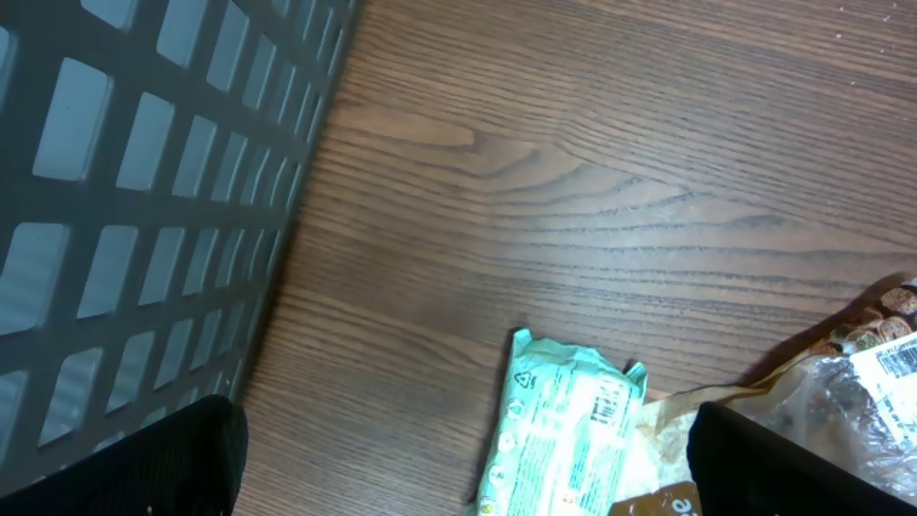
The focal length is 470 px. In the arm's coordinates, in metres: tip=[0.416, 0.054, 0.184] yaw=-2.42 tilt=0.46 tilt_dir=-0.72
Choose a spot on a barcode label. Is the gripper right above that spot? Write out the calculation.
Barcode label: at (893, 366)
Where the gripper would land: (478, 314)
Offset right in the image ≈ 0.212 m
Offset up in the image ≈ -0.018 m
Image right, in the arm's axes = (cos(yaw), sin(yaw)) = (cos(-2.42), sin(-2.42)) = (-0.751, -0.661)
Image up, in the arm's axes = (-sin(yaw), cos(yaw)) = (0.661, -0.751)
Move = offset right × image right + offset up × image up = 0.212 × (-0.751, -0.661) + (-0.018) × (0.661, -0.751) = (-0.171, -0.127) m
New position = tip + move = (0.416, 0.054) + (-0.171, -0.127) = (0.245, -0.073) m
Distance to move = √((-0.171)² + (-0.127)²) = 0.213 m
Lined up (within 0.02 m)? 0.213 ≥ 0.02, so no
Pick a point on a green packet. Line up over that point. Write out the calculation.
Green packet: at (570, 402)
Where the gripper would land: (478, 314)
Offset right in the image ≈ 0.053 m
Offset up in the image ≈ -0.045 m
Image right, in the arm's axes = (cos(yaw), sin(yaw)) = (cos(-2.42), sin(-2.42)) = (-0.751, -0.661)
Image up, in the arm's axes = (-sin(yaw), cos(yaw)) = (0.661, -0.751)
Move = offset right × image right + offset up × image up = 0.053 × (-0.751, -0.661) + (-0.045) × (0.661, -0.751) = (-0.070, -0.001) m
New position = tip + move = (0.416, 0.054) + (-0.070, -0.001) = (0.346, 0.053) m
Distance to move = √((-0.070)² + (-0.001)²) = 0.070 m
Lined up before moving (within 0.02 m)? 0.070 ≥ 0.02, so no
